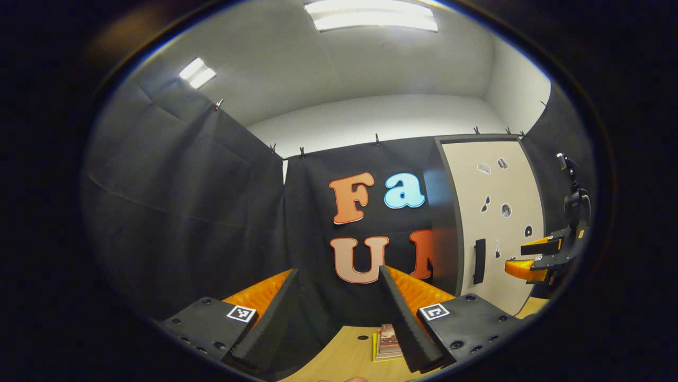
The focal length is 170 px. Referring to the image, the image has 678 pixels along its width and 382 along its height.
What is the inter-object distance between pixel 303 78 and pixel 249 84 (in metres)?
0.69

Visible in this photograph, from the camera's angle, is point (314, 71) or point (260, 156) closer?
point (260, 156)

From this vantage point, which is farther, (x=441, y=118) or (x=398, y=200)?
(x=441, y=118)

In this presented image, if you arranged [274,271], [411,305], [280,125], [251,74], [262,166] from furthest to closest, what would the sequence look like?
[280,125], [251,74], [262,166], [274,271], [411,305]

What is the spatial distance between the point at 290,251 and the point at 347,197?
49.1 centimetres

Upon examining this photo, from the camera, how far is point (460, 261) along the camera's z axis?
1.160 ft

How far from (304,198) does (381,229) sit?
1.665ft

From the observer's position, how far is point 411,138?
1.03 metres

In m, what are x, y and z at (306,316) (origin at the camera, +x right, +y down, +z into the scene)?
(-0.184, 0.831, 0.731)

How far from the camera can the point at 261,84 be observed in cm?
154.9

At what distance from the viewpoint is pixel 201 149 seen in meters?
0.51

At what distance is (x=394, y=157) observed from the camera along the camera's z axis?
99.2cm

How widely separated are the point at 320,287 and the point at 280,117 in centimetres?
234.4

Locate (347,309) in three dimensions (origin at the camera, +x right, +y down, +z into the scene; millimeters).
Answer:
(56, 776, 765)

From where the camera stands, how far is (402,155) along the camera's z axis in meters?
0.99

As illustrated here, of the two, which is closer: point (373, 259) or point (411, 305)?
point (411, 305)

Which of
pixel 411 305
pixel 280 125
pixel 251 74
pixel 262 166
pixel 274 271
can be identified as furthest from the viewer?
pixel 280 125

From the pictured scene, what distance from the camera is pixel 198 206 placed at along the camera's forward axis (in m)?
0.48

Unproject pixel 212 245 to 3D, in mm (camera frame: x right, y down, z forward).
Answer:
(-487, 233, 493)

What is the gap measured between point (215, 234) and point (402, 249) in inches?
33.86

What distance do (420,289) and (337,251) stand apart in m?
0.84

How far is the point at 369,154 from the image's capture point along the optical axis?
105.6cm

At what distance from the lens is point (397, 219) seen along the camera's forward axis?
837 millimetres
